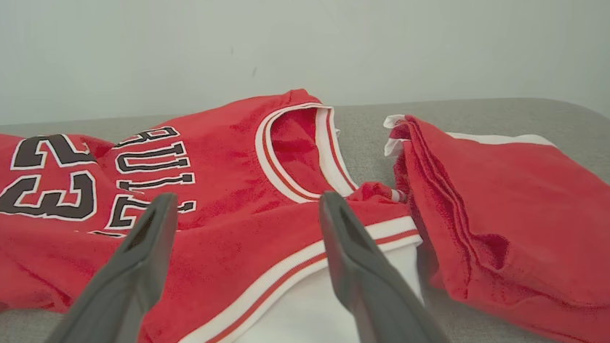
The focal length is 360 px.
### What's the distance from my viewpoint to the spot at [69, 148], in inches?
That's 10.3 inches.

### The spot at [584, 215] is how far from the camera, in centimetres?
I'd estimate 24.6 centimetres.

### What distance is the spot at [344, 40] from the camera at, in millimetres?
548 millimetres or so.

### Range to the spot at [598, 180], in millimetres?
Estimated at 281 millimetres.

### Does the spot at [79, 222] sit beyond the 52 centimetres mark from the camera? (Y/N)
N

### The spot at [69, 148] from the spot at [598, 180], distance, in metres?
Around 0.399 metres, point to point.

